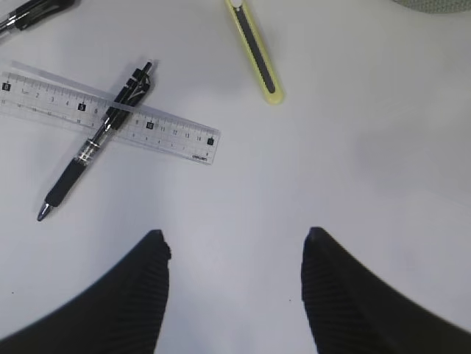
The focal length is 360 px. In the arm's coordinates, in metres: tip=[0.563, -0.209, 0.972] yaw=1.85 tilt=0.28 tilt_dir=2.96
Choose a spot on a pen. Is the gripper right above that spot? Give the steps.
Pen: pixel (133, 92)
Going straight down, the gripper lands at: (202, 155)
Gap right in the image ~ -0.051 m
Gap up in the image ~ 0.050 m
Image right, in the arm's axes = (cos(yaw), sin(yaw)) = (cos(1.85), sin(1.85)) = (-0.276, 0.961)
Image up, in the arm's axes = (-sin(yaw), cos(yaw)) = (-0.961, -0.276)
Move = gap right * image right + gap up * image up = -0.051 * (-0.276, 0.961) + 0.050 * (-0.961, -0.276) = (-0.034, -0.063) m
New position = tip + move = (0.563, -0.209) + (-0.034, -0.063) = (0.529, -0.272) m
Length of the move = sqrt((-0.034)**2 + (-0.063)**2) = 0.072 m
Lined up (within 0.02 m)? 0.072 >= 0.02, so no
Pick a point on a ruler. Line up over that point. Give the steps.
Ruler: pixel (28, 99)
Going straight down, the gripper lands at: (202, 155)
Gap right in the image ~ -0.123 m
Gap up in the image ~ 0.045 m
Image right, in the arm's axes = (cos(yaw), sin(yaw)) = (cos(1.85), sin(1.85)) = (-0.276, 0.961)
Image up, in the arm's axes = (-sin(yaw), cos(yaw)) = (-0.961, -0.276)
Move = gap right * image right + gap up * image up = -0.123 * (-0.276, 0.961) + 0.045 * (-0.961, -0.276) = (-0.009, -0.131) m
New position = tip + move = (0.563, -0.209) + (-0.009, -0.131) = (0.554, -0.340) m
Length of the move = sqrt((-0.009)**2 + (-0.131)**2) = 0.131 m
Lined up before moving (within 0.02 m)? 0.131 >= 0.02, so no
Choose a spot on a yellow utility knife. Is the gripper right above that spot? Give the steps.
Yellow utility knife: pixel (254, 47)
Going straight down, the gripper lands at: (202, 155)
Gap right in the image ~ 0.043 m
Gap up in the image ~ 0.085 m
Image right, in the arm's axes = (cos(yaw), sin(yaw)) = (cos(1.85), sin(1.85)) = (-0.276, 0.961)
Image up, in the arm's axes = (-sin(yaw), cos(yaw)) = (-0.961, -0.276)
Move = gap right * image right + gap up * image up = 0.043 * (-0.276, 0.961) + 0.085 * (-0.961, -0.276) = (-0.094, 0.018) m
New position = tip + move = (0.563, -0.209) + (-0.094, 0.018) = (0.469, -0.191) m
Length of the move = sqrt((-0.094)**2 + 0.018**2) = 0.096 m
Lined up (within 0.02 m)? 0.096 >= 0.02, so no
